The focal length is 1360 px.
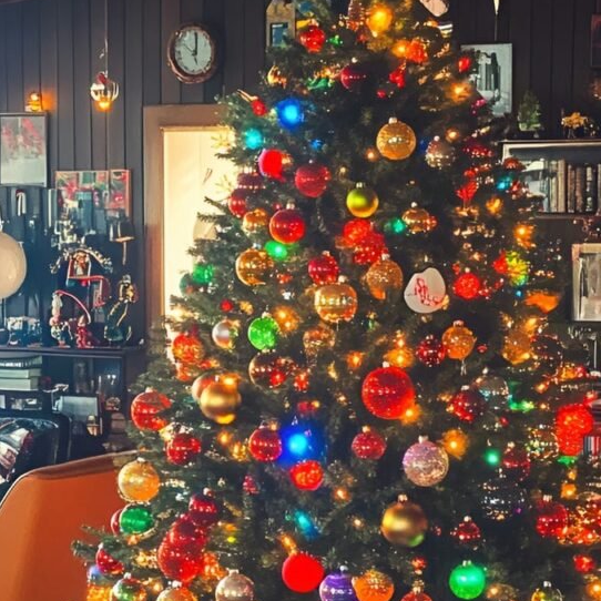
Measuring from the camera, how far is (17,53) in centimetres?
716

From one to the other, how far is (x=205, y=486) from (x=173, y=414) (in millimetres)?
216

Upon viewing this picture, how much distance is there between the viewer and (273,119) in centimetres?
338

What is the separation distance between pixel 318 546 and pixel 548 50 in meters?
3.47

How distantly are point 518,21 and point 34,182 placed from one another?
266 centimetres

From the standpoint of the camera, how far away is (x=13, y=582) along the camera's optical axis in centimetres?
434

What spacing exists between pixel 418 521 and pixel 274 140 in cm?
101

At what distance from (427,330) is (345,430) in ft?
1.02

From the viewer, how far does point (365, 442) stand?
123 inches

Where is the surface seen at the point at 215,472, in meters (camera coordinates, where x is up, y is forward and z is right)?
(-0.42, 3.33, -0.21)

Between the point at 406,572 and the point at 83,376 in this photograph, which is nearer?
the point at 406,572

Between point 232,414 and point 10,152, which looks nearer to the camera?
point 232,414

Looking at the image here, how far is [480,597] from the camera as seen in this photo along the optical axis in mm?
3152

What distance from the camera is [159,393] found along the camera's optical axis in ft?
11.4

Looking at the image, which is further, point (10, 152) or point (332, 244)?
point (10, 152)

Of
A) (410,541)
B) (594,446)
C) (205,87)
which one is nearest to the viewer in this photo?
(410,541)

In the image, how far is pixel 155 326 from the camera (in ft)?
11.9

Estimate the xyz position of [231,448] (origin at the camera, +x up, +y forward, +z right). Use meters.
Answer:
(-0.36, 3.29, -0.17)

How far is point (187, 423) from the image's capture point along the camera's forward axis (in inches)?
134

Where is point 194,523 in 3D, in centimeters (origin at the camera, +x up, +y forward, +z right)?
(-54, 330, -26)

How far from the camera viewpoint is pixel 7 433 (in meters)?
6.07

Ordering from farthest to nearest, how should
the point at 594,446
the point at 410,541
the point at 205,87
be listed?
the point at 205,87 > the point at 594,446 > the point at 410,541

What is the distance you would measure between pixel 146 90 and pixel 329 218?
3.79 meters
